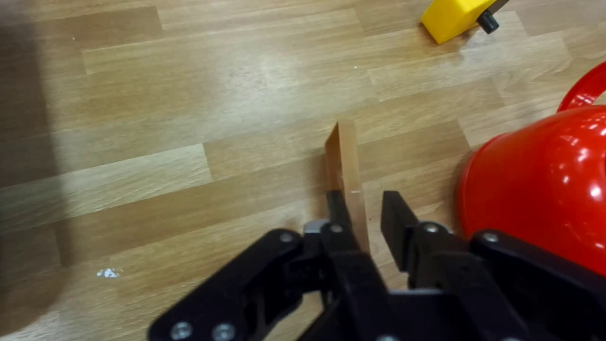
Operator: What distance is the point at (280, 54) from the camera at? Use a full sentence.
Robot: Along the camera's viewing axis, the point at (280, 54) is 0.256 m out.
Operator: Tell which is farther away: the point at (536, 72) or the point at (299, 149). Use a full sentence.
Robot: As for the point at (536, 72) and the point at (299, 149), the farther away is the point at (536, 72).
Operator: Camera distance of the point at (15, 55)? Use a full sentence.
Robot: The point at (15, 55) lies at roughly 0.224 m from the camera.
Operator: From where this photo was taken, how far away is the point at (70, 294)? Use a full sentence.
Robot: The camera sees the point at (70, 294) at a depth of 0.194 m.
